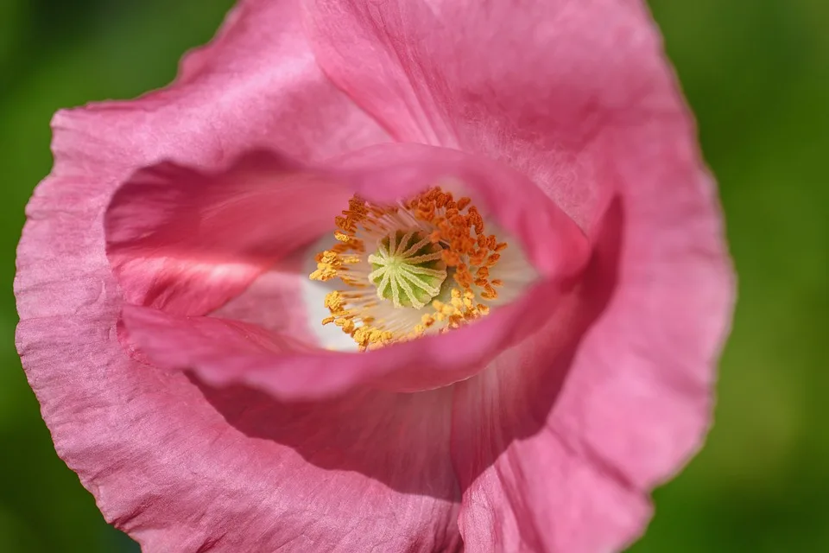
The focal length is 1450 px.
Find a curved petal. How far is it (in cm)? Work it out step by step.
Position in the image: (396, 359)
Edges: (161, 365), (569, 220)
Span in the image = √((569 − 161)² + (365 − 220)²) = 433 px
Physical span ≈ 4.2 cm
Depth = focal length × physical span / span in the image = 1450 × 4.2 / 433 = 14.1 cm
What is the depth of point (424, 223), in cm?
16.9
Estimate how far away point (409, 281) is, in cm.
16.5
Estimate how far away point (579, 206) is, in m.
0.149
